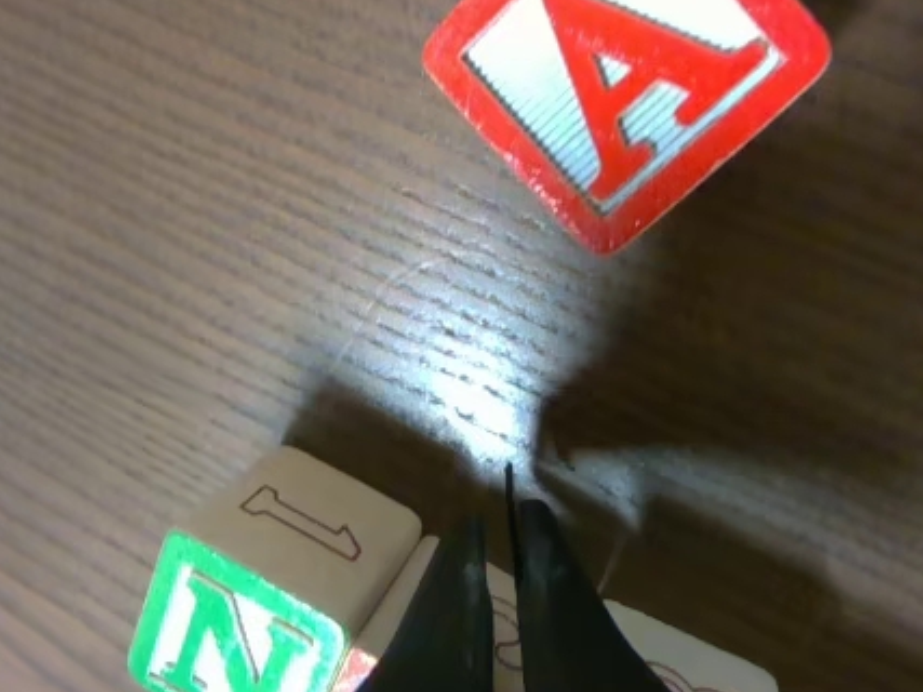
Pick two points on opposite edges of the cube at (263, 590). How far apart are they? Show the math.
Actual span ≈ 2.9 cm
Opposite edges: (170, 534), (348, 641)
Span in the image = √((348 − 170)² + (641 − 534)²) = 208 px
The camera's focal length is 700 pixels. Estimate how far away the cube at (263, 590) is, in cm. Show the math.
Distance from the camera = focal length × actual span ÷ span in the image = 700 × 2.9 ÷ 208 = 9.8 cm
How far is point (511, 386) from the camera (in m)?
0.111
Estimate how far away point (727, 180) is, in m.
0.097
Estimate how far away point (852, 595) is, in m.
0.104
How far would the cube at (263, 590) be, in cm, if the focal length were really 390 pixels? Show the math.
Distance from the camera = focal length × actual span ÷ span in the image = 390 × 2.9 ÷ 208 = 5.4 cm
